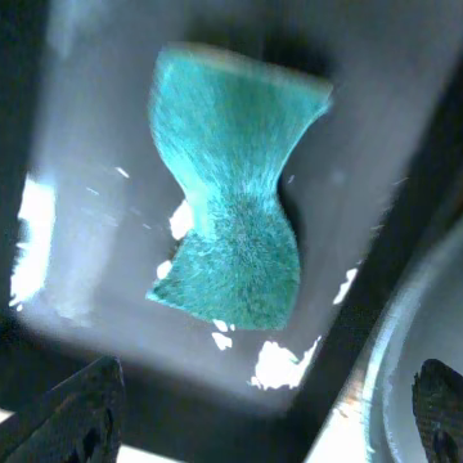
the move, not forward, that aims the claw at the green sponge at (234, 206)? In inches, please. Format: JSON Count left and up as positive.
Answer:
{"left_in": 0.6, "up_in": 0.1}
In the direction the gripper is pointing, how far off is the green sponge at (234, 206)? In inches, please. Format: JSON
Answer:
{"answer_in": 3.8}
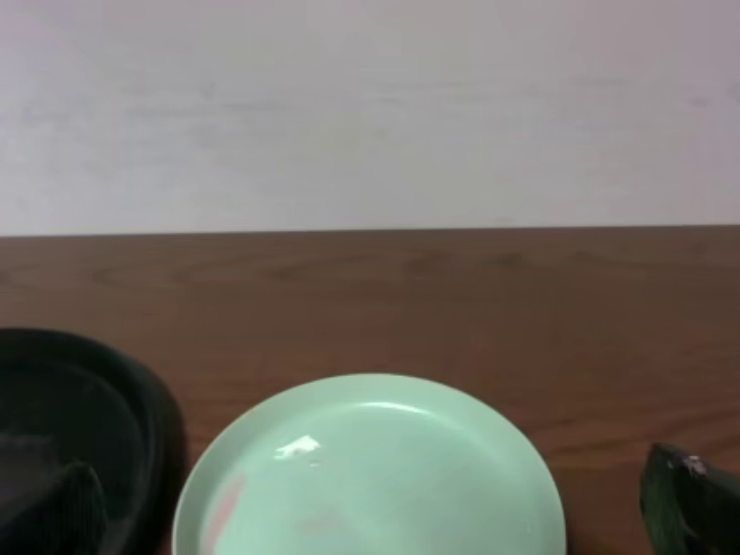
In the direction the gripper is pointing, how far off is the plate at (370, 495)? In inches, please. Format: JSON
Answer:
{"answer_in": 5.9}
